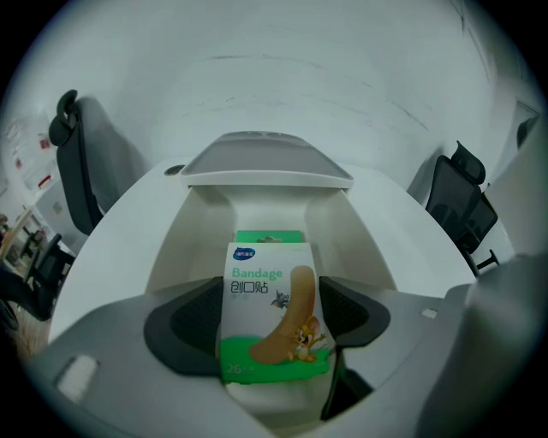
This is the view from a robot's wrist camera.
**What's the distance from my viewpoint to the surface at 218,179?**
11.5 centimeters

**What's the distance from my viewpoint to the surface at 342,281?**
7.3 centimeters

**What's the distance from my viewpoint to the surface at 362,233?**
10.3 centimeters

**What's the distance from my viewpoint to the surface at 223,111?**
30.8 centimeters

